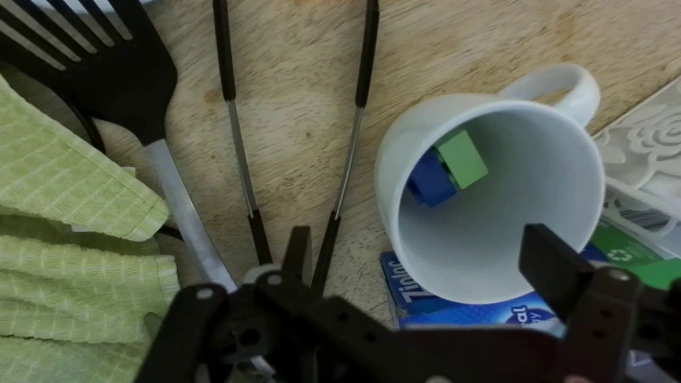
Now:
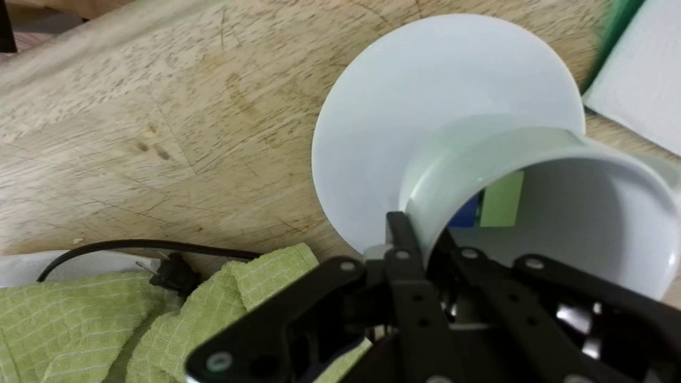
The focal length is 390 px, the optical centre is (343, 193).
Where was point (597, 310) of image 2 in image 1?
on the gripper
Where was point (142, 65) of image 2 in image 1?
out of view
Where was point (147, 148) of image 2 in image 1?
out of view
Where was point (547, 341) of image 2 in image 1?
on the gripper
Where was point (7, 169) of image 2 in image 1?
out of view
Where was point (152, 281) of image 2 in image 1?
out of view
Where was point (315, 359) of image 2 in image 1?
on the gripper
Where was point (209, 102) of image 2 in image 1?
out of view
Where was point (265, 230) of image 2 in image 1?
out of view
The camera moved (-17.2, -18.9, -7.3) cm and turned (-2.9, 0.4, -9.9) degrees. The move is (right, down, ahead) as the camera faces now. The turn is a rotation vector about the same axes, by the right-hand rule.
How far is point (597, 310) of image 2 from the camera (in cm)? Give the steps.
Same point in image 1: it moves with the camera, so can't triangulate
Estimated depth: about 10.2 cm
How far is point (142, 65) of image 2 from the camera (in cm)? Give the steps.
Same point in image 1: out of view, so can't triangulate
Estimated depth: about 23.9 cm
